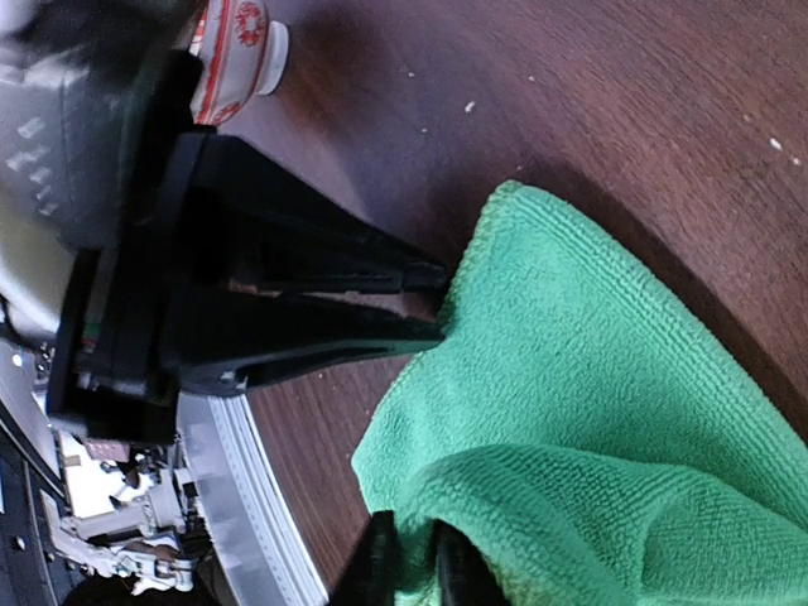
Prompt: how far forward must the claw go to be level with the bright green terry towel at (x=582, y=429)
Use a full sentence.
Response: The gripper's remaining advance to be level with the bright green terry towel is 1.3 cm.

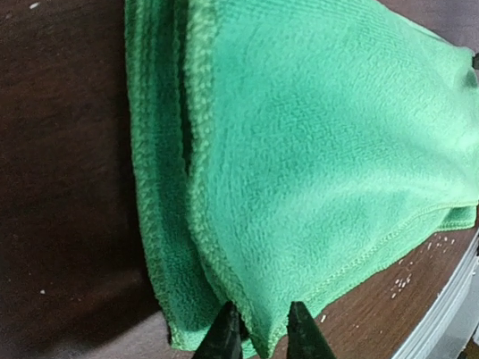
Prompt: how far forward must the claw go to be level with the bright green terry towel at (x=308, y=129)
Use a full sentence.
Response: The gripper's remaining advance to be level with the bright green terry towel is 3.7 cm.

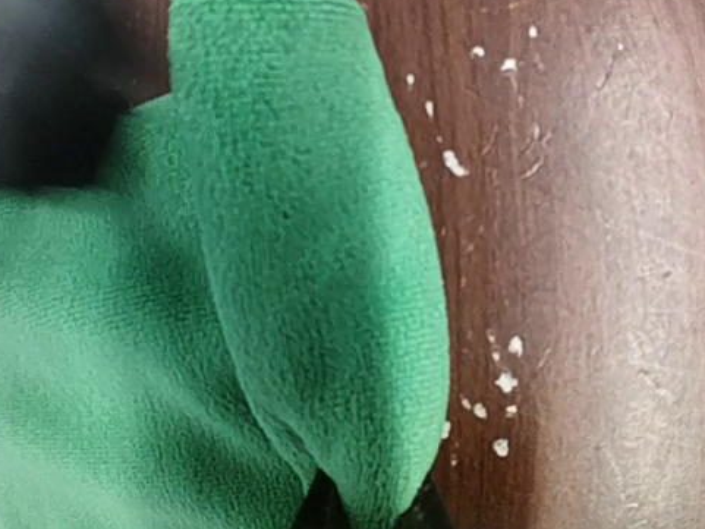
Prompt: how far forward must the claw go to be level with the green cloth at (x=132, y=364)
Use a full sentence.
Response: The gripper's remaining advance to be level with the green cloth is 2.3 cm.

